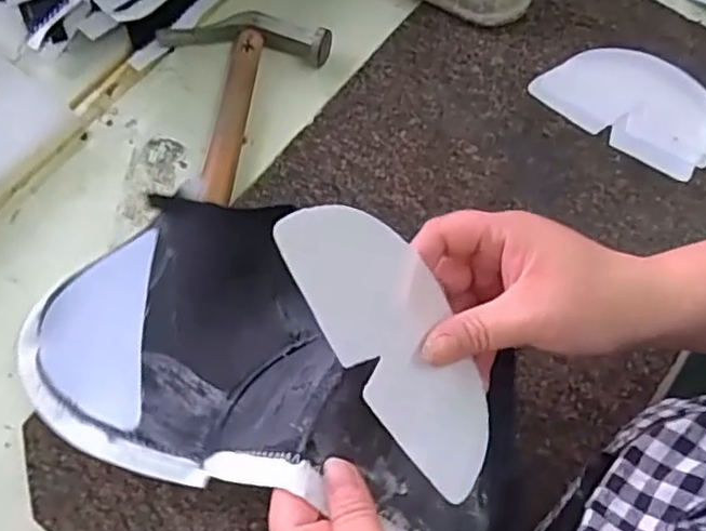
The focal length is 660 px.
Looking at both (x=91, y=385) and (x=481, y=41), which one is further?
(x=481, y=41)

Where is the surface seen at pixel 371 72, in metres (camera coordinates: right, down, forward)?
(0.016, -0.165, 0.573)

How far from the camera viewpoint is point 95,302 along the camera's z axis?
500 mm

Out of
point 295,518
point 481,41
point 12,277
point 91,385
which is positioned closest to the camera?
point 295,518

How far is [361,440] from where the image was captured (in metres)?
0.329

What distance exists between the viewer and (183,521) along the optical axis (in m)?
0.444

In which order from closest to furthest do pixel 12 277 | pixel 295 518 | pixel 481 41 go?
1. pixel 295 518
2. pixel 12 277
3. pixel 481 41

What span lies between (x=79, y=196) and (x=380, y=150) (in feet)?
0.818

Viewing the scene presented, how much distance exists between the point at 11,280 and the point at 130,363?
13.4cm

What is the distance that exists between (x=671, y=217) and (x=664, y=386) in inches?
5.47

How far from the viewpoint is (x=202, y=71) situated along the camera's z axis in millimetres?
595

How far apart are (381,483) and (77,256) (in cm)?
33.0

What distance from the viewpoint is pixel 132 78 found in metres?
0.591

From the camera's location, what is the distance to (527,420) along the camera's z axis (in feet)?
1.529

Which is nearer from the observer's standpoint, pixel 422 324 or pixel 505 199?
pixel 422 324

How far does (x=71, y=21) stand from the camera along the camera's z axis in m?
0.589

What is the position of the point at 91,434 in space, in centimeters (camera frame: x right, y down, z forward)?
(-17.4, 11.2, 44.5)

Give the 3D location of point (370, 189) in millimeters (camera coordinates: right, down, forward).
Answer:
(14, -61, 534)

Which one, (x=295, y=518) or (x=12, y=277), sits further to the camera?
(x=12, y=277)

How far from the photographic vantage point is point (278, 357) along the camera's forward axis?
0.430 meters

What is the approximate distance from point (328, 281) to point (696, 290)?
0.173m

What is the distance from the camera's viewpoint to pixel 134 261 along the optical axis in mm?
510

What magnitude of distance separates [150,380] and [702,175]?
459mm
